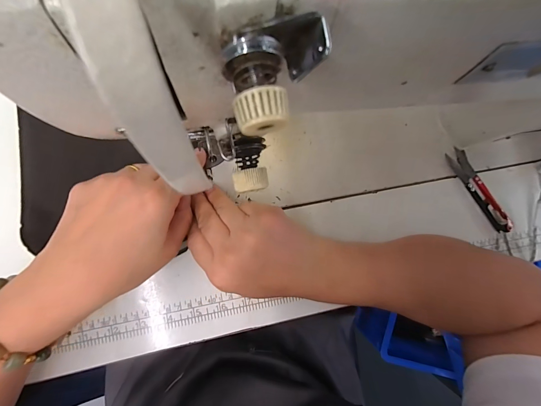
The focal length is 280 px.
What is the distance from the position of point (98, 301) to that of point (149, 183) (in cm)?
9.0

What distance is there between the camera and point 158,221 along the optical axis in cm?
20.6

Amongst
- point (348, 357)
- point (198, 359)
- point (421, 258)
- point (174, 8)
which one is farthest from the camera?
point (348, 357)

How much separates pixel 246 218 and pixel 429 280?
0.177 metres

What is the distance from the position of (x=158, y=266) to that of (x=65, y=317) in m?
0.064

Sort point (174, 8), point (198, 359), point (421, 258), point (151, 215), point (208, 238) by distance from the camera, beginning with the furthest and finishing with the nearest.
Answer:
point (198, 359), point (421, 258), point (208, 238), point (151, 215), point (174, 8)

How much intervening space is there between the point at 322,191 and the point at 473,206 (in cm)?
16.7

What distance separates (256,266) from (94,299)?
114 millimetres

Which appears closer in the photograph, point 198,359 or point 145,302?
point 145,302

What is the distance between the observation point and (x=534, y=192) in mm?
310

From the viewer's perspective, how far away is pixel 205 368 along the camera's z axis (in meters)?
0.381

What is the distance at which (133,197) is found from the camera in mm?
200

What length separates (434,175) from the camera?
1.008 ft

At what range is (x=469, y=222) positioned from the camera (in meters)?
0.306

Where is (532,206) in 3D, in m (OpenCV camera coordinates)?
(0.289, 0.004, 0.308)

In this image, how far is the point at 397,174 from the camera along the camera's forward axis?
11.98 inches

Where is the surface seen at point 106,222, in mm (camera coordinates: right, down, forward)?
(-114, 14, 194)

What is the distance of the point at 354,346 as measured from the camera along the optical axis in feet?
1.685

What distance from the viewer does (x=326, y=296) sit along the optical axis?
0.771 ft

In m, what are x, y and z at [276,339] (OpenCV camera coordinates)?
(0.009, 0.212, 0.432)

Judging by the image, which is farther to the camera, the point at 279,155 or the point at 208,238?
the point at 279,155

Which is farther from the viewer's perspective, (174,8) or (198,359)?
(198,359)

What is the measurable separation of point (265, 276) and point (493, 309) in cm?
20.4
